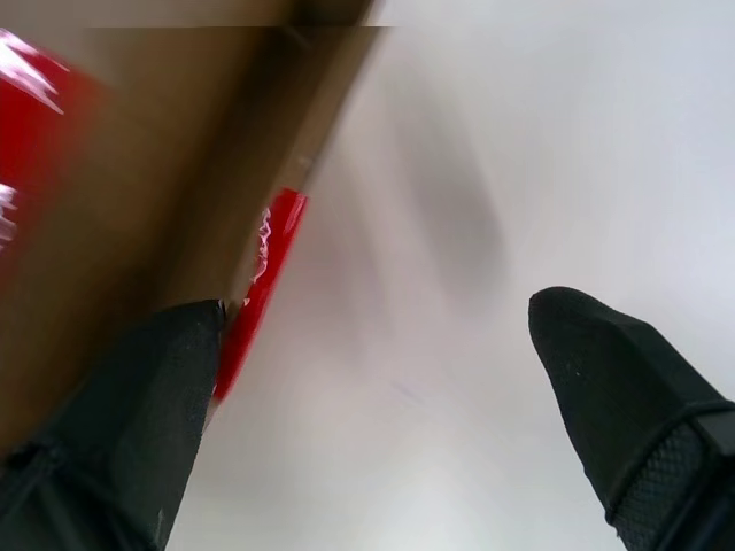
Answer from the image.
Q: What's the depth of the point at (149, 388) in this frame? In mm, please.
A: 62 millimetres
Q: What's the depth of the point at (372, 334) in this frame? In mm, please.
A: 138 millimetres
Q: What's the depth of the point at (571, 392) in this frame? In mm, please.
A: 82 millimetres
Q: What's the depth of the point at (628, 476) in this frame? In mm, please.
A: 66 millimetres
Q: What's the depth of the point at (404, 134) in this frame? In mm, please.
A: 142 millimetres
